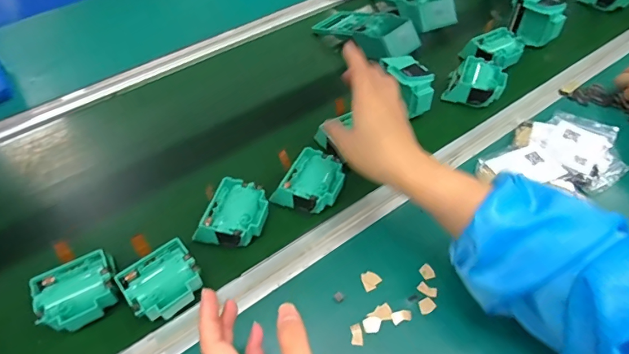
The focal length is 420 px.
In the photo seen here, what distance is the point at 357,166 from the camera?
1.467 ft

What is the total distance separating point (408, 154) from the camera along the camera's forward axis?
16.85 inches

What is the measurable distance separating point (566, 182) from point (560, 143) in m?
0.065

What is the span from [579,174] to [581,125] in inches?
3.75

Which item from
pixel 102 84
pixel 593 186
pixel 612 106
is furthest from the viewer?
pixel 102 84

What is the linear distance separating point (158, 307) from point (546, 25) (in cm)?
72.6

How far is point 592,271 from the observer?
0.322 metres

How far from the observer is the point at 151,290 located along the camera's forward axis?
1.423 feet

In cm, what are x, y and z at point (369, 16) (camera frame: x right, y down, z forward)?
(10.0, -28.9, 77.1)

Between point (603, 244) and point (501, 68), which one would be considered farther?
point (501, 68)

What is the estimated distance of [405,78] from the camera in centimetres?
59.0

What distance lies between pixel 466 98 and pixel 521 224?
1.093ft

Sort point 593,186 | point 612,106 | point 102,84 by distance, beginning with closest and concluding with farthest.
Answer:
1. point 593,186
2. point 612,106
3. point 102,84

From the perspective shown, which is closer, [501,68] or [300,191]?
[300,191]

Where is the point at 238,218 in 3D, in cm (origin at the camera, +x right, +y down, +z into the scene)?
(-8.6, 4.7, 48.1)

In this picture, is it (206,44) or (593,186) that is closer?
(593,186)

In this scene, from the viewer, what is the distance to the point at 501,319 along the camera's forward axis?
42.0cm

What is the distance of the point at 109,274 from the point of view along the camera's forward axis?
0.439m

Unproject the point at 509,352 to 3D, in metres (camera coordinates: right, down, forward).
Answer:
(0.189, 0.170, 0.412)

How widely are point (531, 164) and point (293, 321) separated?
0.402 meters

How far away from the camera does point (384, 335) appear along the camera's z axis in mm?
432

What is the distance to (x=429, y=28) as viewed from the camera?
79.2 cm

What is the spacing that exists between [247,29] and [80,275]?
0.556m
